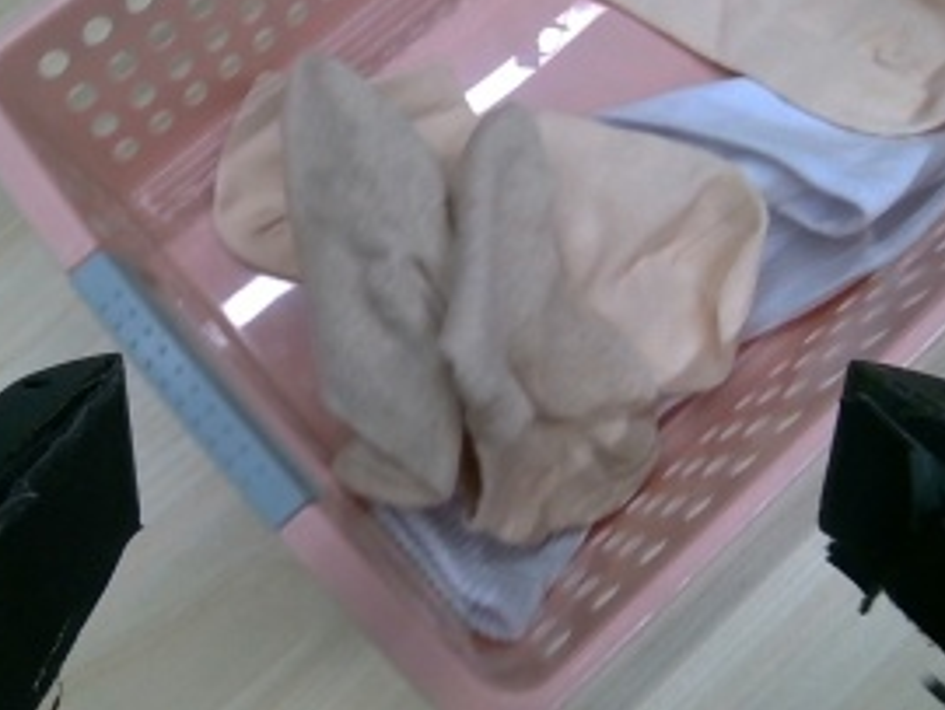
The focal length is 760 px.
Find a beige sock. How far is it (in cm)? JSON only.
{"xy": [365, 183], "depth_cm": 21.3}
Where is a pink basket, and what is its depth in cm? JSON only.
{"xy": [106, 82], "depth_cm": 22.6}
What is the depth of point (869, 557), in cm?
8.4
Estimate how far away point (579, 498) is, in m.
0.225
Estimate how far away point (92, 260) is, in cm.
18.1
